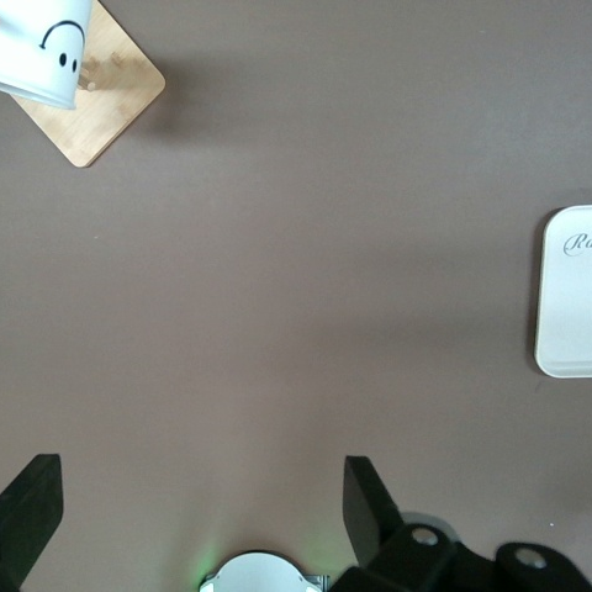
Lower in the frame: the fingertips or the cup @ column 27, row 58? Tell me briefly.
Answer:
In the frame, the fingertips appear lower than the cup @ column 27, row 58.
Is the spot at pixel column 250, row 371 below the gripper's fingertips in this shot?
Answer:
No.
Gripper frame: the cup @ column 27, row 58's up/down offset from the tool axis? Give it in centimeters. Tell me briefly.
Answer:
21.9 cm up in the tool frame.
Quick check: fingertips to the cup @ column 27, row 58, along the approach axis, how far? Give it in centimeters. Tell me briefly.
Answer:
Something like 19.2 cm.
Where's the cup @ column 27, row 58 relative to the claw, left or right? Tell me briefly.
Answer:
Confirmed: left.
